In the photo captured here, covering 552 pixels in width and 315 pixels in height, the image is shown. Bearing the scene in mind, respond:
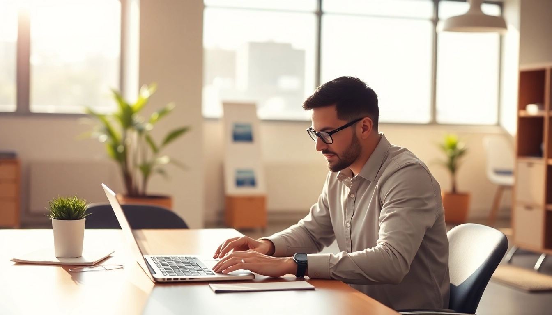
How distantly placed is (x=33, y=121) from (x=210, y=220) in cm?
226

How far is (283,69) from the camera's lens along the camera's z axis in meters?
7.60

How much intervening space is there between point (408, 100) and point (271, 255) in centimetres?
645

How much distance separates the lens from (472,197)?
8203mm

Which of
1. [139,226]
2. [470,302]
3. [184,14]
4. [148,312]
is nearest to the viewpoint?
[148,312]

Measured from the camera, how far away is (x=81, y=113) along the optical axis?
268 inches

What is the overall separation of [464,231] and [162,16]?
188 inches

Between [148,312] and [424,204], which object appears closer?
[148,312]

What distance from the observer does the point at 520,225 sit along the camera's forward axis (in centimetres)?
529

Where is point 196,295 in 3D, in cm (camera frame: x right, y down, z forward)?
(-19, 33, 142)

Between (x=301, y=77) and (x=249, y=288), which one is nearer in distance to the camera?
(x=249, y=288)

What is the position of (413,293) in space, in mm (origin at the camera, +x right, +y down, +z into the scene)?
(426, 420, 1865)

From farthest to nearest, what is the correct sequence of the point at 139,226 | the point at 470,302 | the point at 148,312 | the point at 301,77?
the point at 301,77
the point at 139,226
the point at 470,302
the point at 148,312

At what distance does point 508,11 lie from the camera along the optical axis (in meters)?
8.16

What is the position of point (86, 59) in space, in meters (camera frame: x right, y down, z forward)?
(-2.18, -1.13, 6.92)

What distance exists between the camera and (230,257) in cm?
162

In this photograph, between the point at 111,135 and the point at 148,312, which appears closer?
the point at 148,312

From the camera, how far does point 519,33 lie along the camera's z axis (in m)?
7.96

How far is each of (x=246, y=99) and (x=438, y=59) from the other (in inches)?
108

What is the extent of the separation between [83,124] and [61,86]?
520 millimetres

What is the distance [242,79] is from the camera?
7461mm

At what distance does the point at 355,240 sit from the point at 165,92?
4.50 metres

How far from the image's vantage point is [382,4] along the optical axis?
7961mm
